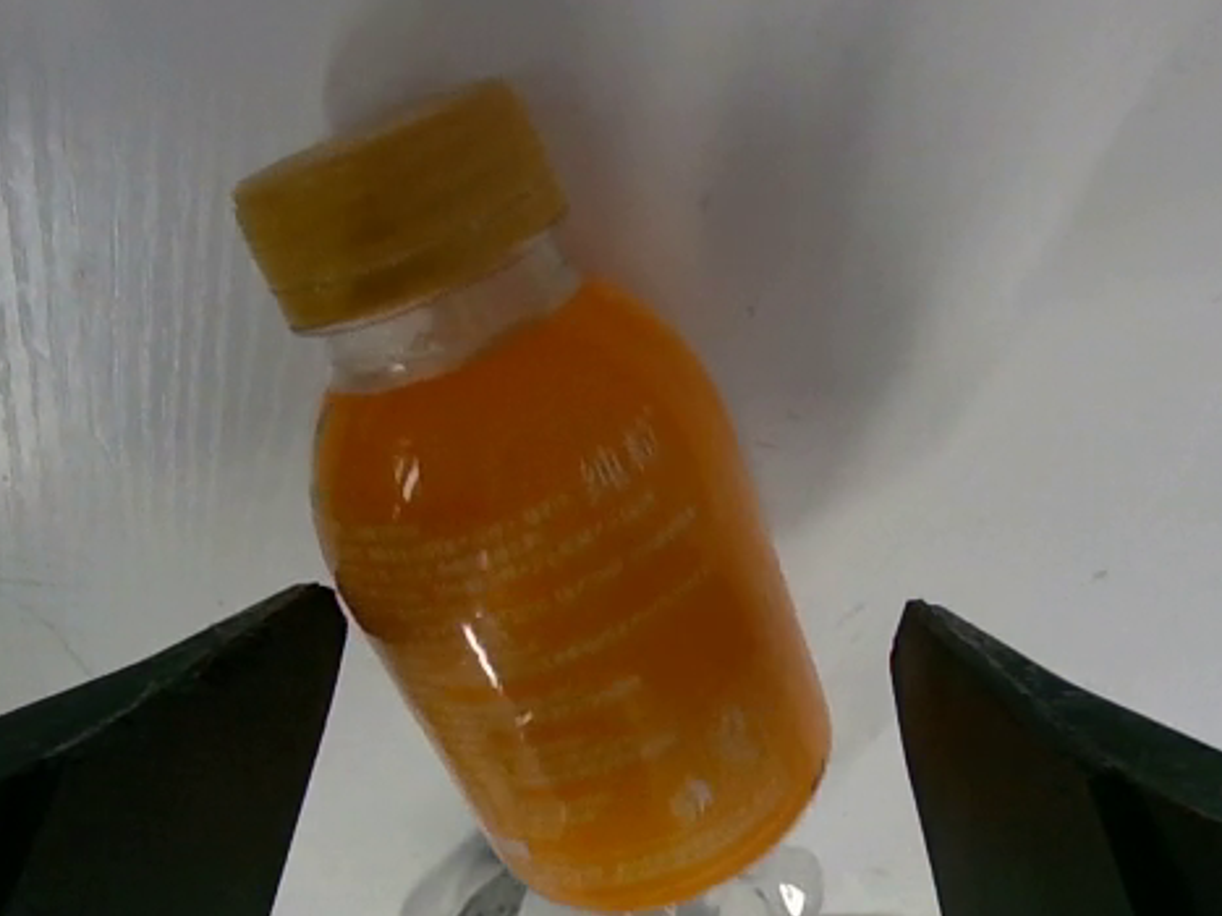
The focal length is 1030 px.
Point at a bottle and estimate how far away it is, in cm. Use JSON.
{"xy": [540, 527], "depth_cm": 12.7}
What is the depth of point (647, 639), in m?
0.134
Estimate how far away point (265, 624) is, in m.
0.126
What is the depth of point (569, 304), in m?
0.135
